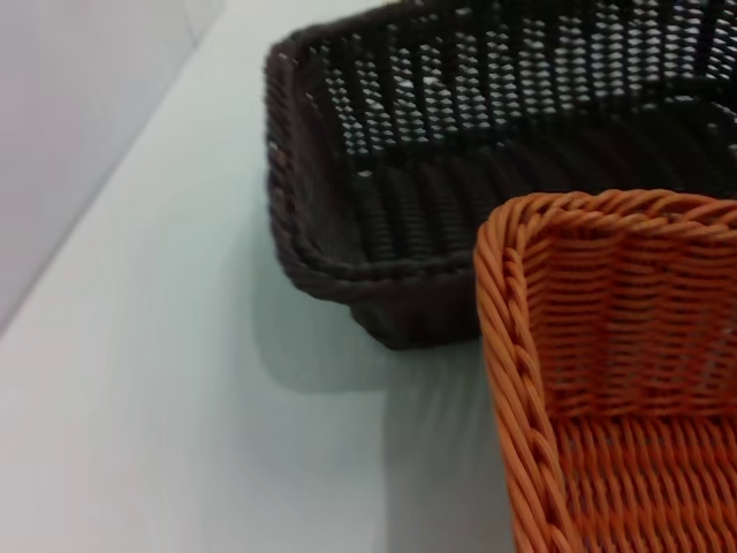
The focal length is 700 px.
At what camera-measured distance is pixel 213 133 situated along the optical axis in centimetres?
61.5

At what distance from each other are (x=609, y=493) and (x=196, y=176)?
1.290 feet

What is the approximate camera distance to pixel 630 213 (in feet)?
1.012

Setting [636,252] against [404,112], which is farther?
[404,112]

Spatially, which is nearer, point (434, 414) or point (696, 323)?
point (696, 323)

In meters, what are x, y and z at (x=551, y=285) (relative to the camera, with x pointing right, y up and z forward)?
(0.088, -0.003, 0.326)

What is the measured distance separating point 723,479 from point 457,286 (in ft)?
0.528

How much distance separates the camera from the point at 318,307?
46.7cm

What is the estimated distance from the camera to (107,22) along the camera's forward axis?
54.8 centimetres

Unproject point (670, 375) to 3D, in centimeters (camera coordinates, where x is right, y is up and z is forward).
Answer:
(15.7, -4.8, 35.9)

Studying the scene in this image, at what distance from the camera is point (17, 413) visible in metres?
0.429

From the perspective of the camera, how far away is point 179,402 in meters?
0.428

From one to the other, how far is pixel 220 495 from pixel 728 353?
271mm

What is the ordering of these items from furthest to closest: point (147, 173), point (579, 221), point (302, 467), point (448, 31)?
point (147, 173) → point (448, 31) → point (302, 467) → point (579, 221)

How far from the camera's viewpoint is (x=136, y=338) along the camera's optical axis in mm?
466

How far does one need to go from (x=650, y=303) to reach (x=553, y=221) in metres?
0.072

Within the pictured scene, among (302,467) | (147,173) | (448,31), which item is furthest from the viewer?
(147,173)

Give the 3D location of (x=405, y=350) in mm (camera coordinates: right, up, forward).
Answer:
(27, -44, 427)

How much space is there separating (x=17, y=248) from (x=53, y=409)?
0.119 m

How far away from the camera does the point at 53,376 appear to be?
17.66 inches

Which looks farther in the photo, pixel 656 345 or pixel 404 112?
pixel 404 112

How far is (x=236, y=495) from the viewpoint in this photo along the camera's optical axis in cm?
38.2

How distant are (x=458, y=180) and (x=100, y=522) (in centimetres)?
32.5
